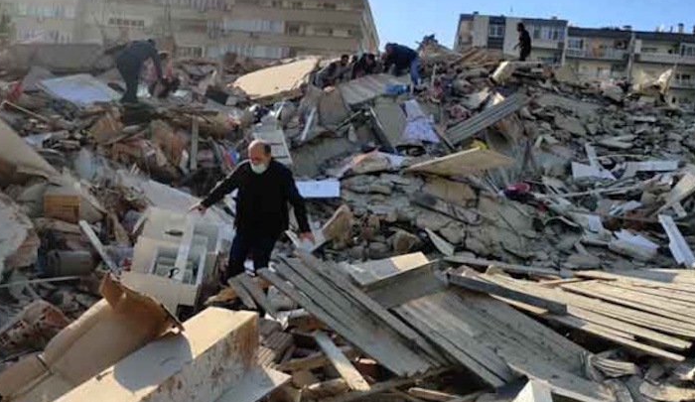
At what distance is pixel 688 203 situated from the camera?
10379mm

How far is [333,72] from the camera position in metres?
14.0

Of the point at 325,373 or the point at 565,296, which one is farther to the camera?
the point at 565,296

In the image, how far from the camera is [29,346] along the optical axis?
15.0ft

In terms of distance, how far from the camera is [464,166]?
31.0 ft

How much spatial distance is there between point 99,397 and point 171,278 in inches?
101

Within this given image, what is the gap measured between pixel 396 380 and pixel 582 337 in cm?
167

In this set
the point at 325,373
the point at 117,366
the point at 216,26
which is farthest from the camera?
the point at 216,26

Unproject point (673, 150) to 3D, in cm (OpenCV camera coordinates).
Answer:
(633, -98, 1396)

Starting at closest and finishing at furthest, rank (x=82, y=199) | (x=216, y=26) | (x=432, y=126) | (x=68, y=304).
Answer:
(x=68, y=304) → (x=82, y=199) → (x=432, y=126) → (x=216, y=26)

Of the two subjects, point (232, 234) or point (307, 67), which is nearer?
point (232, 234)

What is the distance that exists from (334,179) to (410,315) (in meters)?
4.97

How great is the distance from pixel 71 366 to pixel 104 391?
0.65m

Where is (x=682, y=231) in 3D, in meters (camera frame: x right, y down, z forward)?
(4.50, 0.41, 9.69)

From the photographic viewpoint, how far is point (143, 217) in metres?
6.81

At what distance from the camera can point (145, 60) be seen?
10342 mm

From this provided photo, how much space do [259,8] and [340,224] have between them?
156 feet

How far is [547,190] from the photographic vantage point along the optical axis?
1128 cm

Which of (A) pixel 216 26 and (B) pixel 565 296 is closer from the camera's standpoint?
(B) pixel 565 296

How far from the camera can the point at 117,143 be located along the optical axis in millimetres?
8629

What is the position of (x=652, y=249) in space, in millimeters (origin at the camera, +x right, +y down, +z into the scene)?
(3797, 605, 8968)

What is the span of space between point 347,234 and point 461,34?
4916 cm

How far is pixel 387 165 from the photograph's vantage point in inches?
394
